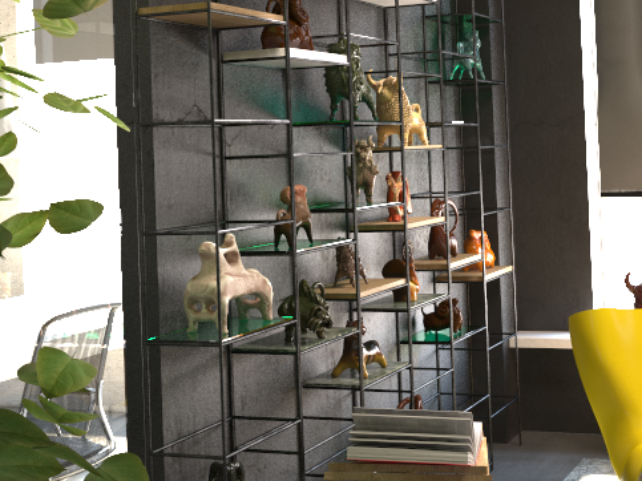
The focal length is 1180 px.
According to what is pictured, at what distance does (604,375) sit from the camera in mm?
4993

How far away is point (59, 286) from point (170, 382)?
1.88ft

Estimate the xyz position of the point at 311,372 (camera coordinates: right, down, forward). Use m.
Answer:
(-0.03, 0.52, 4.76)

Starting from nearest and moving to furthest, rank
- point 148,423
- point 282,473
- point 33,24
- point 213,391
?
point 33,24
point 148,423
point 213,391
point 282,473

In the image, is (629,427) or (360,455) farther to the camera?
(629,427)

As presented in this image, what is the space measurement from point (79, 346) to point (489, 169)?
3.27 m

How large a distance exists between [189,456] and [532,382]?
3.34 metres

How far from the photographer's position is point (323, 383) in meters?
4.64

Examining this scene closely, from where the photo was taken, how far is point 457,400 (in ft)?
20.6

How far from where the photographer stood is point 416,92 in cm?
579

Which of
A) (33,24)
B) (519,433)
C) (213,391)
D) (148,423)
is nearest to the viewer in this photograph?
(33,24)

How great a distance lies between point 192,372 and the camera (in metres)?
3.99

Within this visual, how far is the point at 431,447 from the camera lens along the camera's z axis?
3890mm

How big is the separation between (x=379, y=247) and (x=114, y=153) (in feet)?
6.26

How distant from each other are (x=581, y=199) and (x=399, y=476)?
2972mm

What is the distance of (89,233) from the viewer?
3.61m

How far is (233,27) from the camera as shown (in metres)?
4.07

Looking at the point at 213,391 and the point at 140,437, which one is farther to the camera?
the point at 213,391

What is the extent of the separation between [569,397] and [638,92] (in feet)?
5.71

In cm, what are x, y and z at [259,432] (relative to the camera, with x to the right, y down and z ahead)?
(-21, 69, 439)

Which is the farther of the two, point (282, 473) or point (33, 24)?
point (282, 473)

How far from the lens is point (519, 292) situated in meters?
6.63

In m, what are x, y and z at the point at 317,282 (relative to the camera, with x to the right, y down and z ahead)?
(-0.01, 0.15, 4.49)
